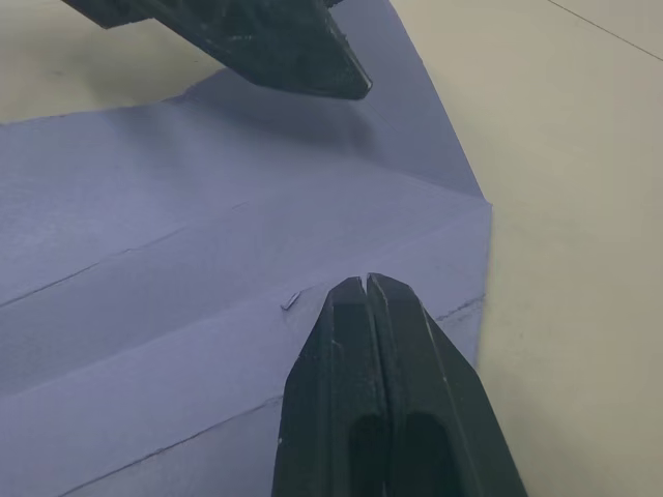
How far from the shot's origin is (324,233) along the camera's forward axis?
11.9 centimetres

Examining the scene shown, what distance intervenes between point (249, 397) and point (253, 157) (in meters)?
0.08

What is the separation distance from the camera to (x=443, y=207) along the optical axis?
0.13 metres

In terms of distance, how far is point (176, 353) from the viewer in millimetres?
93

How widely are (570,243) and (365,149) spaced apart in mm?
73

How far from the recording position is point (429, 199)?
0.427 ft

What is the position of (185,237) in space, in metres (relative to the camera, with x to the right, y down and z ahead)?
(-0.041, -0.002, 0.115)

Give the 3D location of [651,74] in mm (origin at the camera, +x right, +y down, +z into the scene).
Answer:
(161, -87, 202)

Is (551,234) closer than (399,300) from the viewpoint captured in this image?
No

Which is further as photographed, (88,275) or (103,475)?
(88,275)

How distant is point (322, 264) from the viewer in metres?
0.11

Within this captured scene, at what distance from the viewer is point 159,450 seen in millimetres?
82

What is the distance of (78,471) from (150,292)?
0.04 m

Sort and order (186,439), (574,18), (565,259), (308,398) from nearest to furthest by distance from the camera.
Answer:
(308,398) < (186,439) < (565,259) < (574,18)

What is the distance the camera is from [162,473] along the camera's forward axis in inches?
3.09

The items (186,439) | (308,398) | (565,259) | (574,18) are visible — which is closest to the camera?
(308,398)

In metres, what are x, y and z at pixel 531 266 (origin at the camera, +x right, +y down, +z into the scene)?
(0.059, 0.006, 0.119)

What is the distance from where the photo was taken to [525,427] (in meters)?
0.09

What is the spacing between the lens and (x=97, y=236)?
11.4cm

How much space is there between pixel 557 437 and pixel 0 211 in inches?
6.21

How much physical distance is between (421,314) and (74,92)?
0.15 m

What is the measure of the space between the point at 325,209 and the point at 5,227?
0.296ft
